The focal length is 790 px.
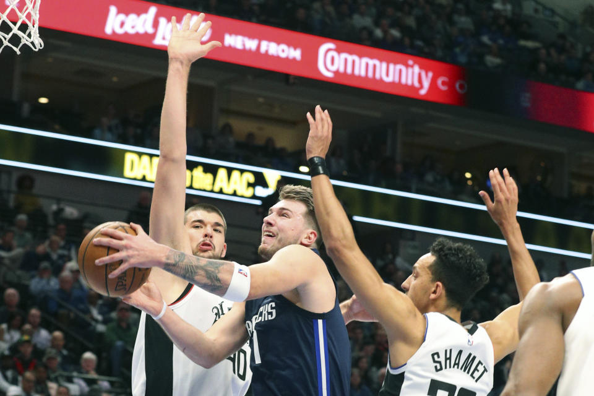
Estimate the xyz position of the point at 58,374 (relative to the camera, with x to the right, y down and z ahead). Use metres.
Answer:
(-2.85, 2.11, 9.48)

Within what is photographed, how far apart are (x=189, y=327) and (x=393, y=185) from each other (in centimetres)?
1271

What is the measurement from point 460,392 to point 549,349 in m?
1.05

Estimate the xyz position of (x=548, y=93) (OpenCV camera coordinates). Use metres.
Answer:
(5.12, -2.12, 16.14)

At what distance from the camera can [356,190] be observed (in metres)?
15.5

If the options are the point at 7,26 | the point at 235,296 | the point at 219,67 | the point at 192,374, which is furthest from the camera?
the point at 219,67

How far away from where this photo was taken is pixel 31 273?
1149cm

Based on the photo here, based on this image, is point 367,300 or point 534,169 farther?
point 534,169

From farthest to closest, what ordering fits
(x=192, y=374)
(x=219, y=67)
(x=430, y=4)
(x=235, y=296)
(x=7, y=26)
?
(x=430, y=4) > (x=219, y=67) > (x=7, y=26) > (x=192, y=374) > (x=235, y=296)

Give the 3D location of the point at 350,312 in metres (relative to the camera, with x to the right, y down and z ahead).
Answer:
(0.27, 0.58, 4.04)

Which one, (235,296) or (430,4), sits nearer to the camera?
(235,296)

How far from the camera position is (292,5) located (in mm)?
15453

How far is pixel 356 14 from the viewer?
17.2m

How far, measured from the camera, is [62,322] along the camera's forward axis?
36.6ft

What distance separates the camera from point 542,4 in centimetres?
2098

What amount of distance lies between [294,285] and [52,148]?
11.4 metres

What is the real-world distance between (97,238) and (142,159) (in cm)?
1134

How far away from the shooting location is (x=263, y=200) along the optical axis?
47.1ft

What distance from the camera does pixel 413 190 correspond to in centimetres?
1605

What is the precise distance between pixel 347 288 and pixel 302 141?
28.6 ft

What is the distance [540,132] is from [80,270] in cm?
1791

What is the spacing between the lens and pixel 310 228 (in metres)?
3.62

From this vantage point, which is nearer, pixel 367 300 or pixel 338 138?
pixel 367 300
